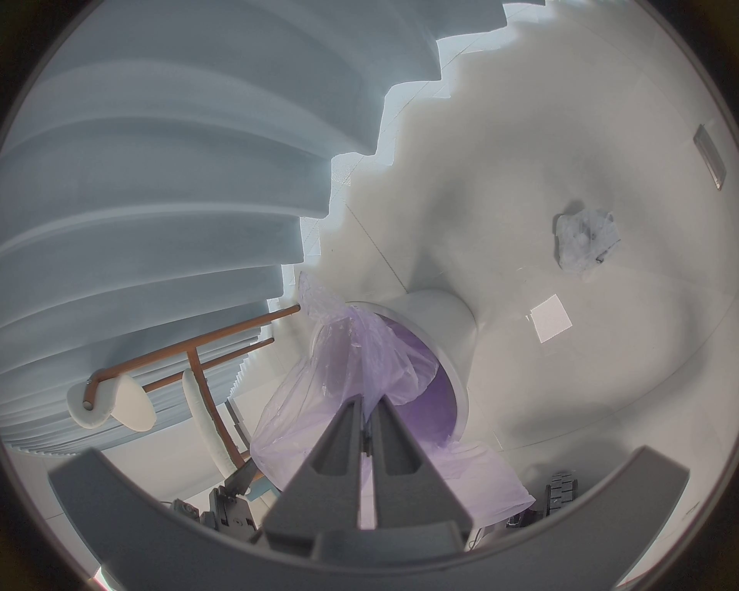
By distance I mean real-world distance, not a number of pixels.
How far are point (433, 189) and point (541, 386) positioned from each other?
0.450 m

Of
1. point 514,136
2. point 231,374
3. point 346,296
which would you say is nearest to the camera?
point 514,136

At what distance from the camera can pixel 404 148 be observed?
1.229ft

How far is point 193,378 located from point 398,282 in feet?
1.950

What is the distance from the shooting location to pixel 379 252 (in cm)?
46.7

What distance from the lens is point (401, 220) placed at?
41.8 centimetres

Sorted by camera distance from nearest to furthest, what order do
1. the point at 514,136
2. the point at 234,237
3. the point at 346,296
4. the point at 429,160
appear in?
1. the point at 514,136
2. the point at 429,160
3. the point at 234,237
4. the point at 346,296

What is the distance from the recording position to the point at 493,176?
0.290 m

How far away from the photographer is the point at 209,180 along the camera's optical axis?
247 mm

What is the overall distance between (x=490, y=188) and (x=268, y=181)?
420 millimetres

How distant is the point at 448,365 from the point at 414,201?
0.345m

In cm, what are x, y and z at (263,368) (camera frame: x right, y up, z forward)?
(-68.3, -44.9, 113.7)

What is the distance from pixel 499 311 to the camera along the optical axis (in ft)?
1.091

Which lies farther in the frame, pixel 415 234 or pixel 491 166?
pixel 415 234

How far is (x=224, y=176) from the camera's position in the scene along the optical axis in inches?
10.45

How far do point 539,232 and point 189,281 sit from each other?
2.695 ft

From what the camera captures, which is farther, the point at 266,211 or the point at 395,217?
the point at 395,217

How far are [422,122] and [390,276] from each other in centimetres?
35.5

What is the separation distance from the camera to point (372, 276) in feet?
1.613

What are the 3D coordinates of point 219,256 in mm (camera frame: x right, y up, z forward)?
(-353, 95, 393)

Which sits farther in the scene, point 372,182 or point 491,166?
point 372,182

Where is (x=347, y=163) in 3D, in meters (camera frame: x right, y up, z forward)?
(-0.060, 0.357, 0.470)

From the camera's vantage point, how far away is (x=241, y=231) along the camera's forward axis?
43.0 cm
